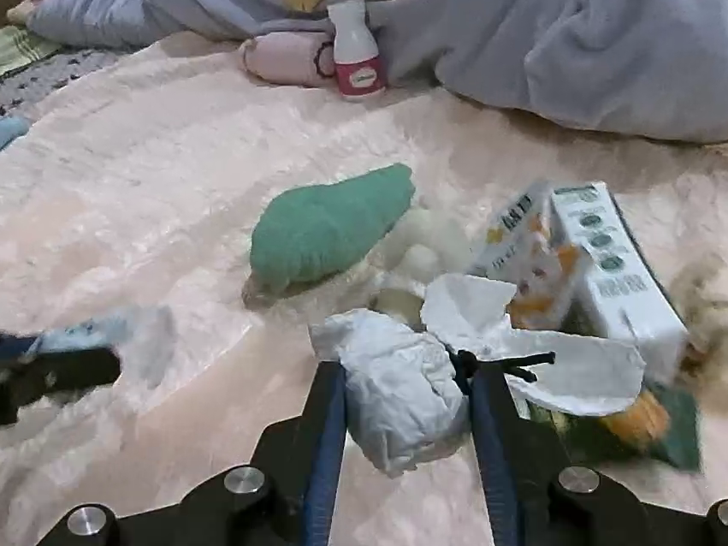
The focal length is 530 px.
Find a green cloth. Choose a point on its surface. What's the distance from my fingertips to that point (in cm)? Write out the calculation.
Where the fingertips would meet: pixel (402, 392), depth ≈ 12.9 cm
Green cloth: pixel (315, 231), depth ≈ 32.2 cm
Ahead = object depth − fingertip depth = 32.2 − 12.9 = 19.3 cm
Right of the fingertips ≈ -5.2 cm
Down from the fingertips ≈ -4.6 cm
Distance = √(ahead² + right² + down²) = √(19.3² + (-5.2)² + (-4.6)²) = 20.5 cm
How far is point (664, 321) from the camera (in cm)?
19.6
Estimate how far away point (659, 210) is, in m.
0.33
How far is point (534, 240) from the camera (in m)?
0.21
